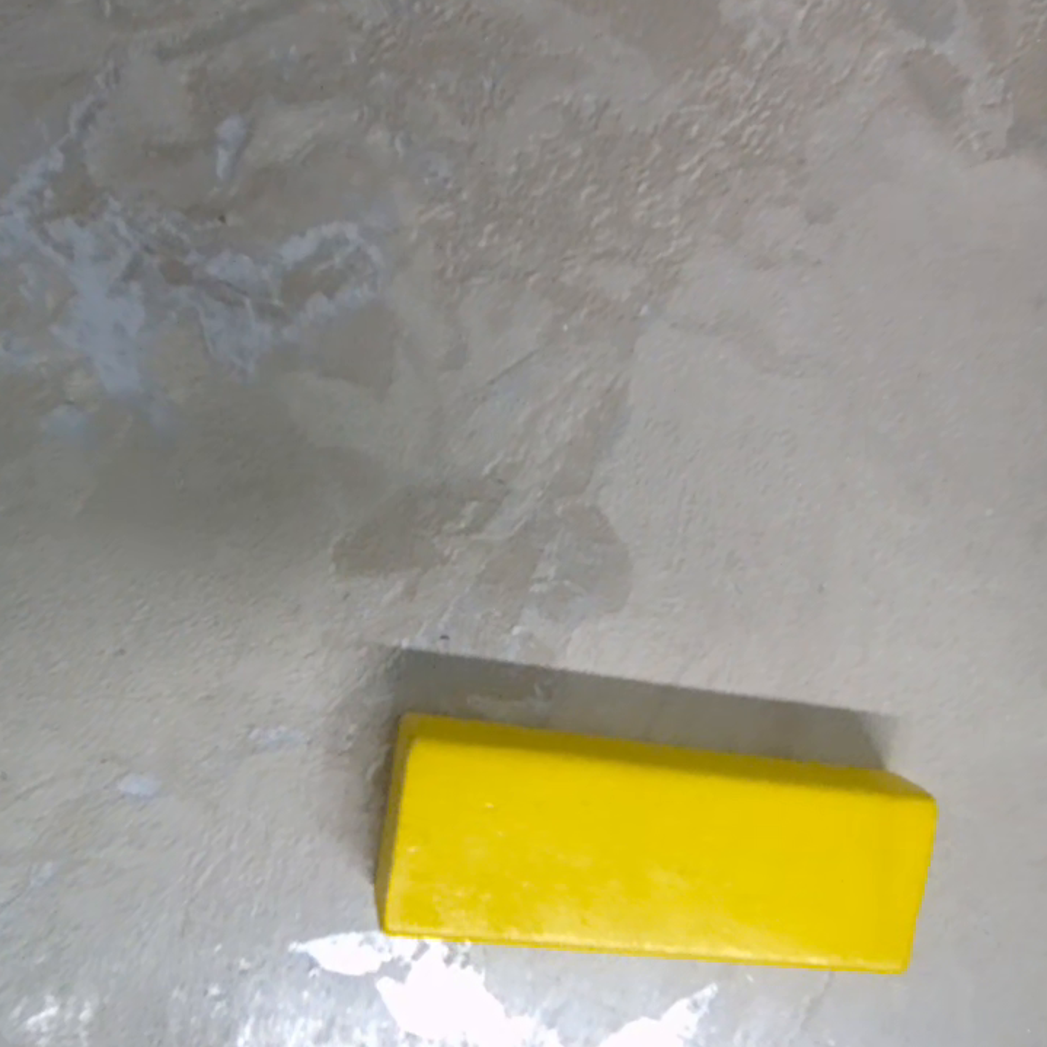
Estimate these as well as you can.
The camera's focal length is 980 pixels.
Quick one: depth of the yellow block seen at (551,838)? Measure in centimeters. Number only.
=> 15.3
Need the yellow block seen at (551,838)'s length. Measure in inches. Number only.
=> 3.6
